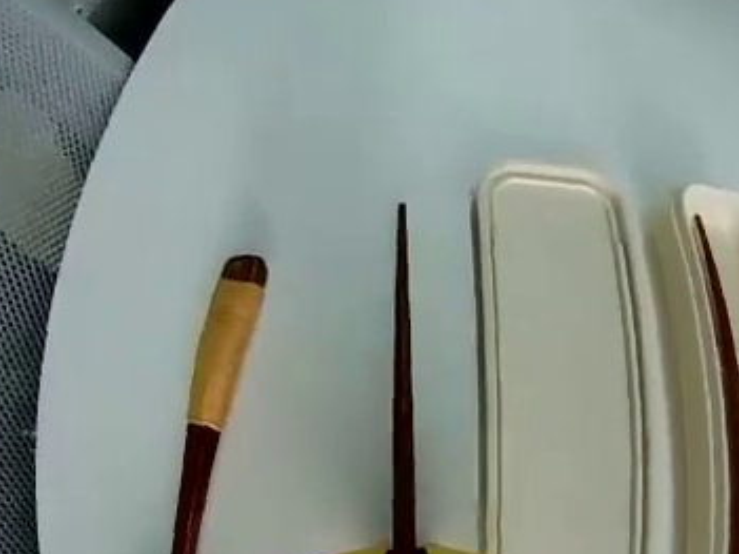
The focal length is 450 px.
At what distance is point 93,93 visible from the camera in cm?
18.5

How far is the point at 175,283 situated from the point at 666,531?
0.624 ft

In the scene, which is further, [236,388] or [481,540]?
[236,388]

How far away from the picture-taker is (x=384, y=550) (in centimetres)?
9.2

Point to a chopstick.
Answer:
(403,493)

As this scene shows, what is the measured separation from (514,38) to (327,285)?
0.16 meters

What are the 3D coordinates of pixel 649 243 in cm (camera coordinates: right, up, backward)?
(10.5, 1.7, -14.5)

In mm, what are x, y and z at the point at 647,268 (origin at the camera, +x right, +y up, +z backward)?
(101, 7, -141)

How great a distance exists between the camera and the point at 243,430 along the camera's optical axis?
0.13 meters

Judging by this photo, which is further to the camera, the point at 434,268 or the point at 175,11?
the point at 175,11

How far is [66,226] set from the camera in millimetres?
173

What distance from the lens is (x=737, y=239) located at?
0.442 feet

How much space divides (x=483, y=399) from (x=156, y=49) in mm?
238

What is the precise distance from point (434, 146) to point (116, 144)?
14.2cm

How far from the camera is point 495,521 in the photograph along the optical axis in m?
0.11

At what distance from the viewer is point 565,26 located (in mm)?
197

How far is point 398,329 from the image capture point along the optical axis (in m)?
0.14

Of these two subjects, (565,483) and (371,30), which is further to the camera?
(371,30)
